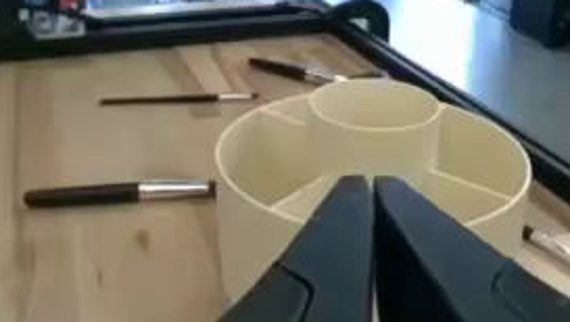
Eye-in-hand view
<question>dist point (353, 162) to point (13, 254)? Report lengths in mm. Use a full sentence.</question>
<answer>The distance of point (353, 162) from point (13, 254) is about 224 mm.</answer>
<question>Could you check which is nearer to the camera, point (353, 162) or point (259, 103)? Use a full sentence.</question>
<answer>Of point (353, 162) and point (259, 103), the lower depth value goes to point (353, 162).</answer>
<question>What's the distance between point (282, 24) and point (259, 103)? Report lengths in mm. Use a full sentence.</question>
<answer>A straight line from point (282, 24) to point (259, 103) would be 215 mm long.</answer>
